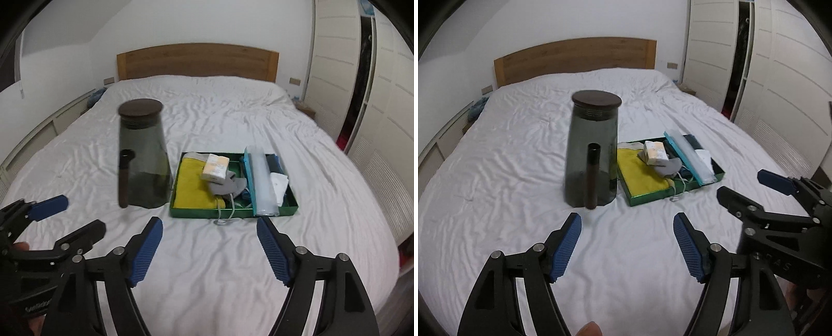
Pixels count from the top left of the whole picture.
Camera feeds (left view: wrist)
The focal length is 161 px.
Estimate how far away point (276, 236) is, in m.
0.084
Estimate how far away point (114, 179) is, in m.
0.389
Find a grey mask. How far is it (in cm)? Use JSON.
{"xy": [228, 184], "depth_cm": 34.9}
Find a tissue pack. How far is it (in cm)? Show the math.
Position in the image: (216, 168)
Endpoints: (204, 166), (226, 171)
Size in the image = √((226 - 204)² + (171 - 166)²) = 23 px
Real size ≈ 5.0 cm
Distance = focal length · real size / size in the image = 161 · 5.0 / 23 = 35.0 cm
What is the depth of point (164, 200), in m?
0.350
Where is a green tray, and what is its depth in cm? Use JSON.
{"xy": [233, 214], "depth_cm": 30.7}
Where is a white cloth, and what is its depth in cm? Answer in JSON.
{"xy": [278, 184], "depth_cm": 35.6}
